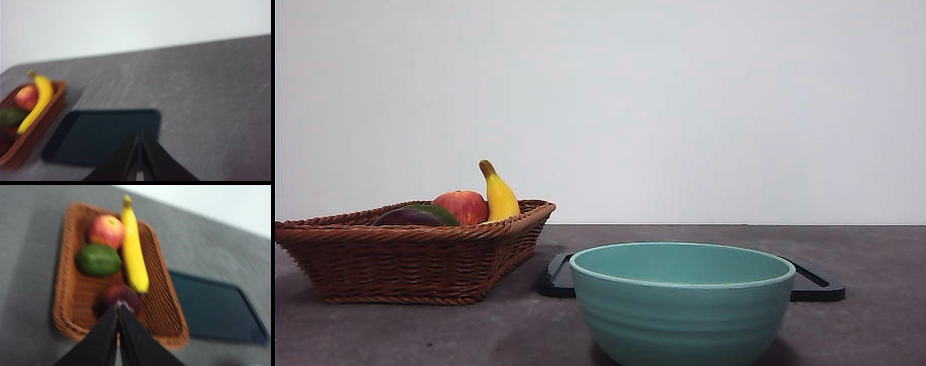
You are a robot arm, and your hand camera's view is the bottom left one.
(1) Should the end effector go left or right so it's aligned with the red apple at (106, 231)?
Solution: That's left.
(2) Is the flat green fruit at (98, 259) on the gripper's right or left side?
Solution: Should be left.
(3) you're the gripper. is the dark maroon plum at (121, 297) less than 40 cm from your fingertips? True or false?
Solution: True.
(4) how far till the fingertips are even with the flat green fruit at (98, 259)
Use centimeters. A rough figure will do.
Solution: About 25 cm, forward only.
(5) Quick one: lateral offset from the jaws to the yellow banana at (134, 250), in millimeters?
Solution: Just about 30 mm to the right.
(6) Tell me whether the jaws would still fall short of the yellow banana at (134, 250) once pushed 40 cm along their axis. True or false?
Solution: False.
